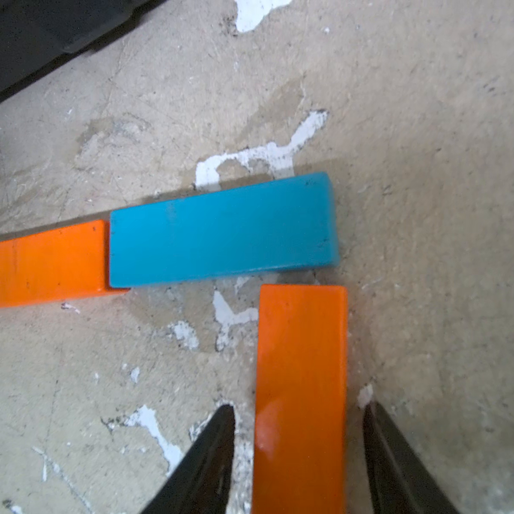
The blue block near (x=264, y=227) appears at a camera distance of 9.9 cm.
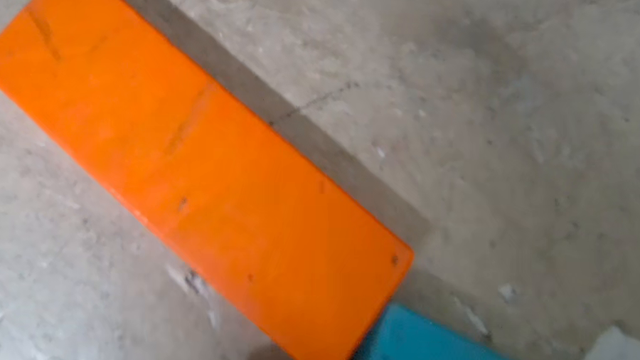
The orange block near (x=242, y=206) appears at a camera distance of 9.1 cm.
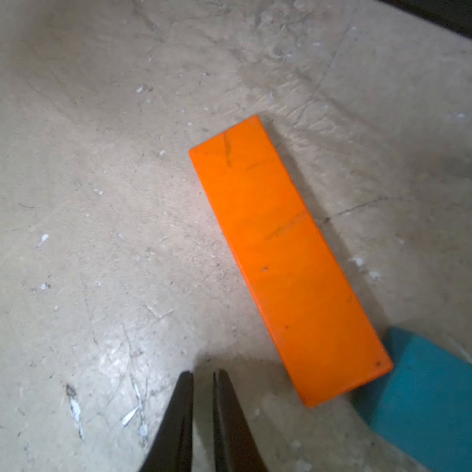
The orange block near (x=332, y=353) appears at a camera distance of 8.1 cm.
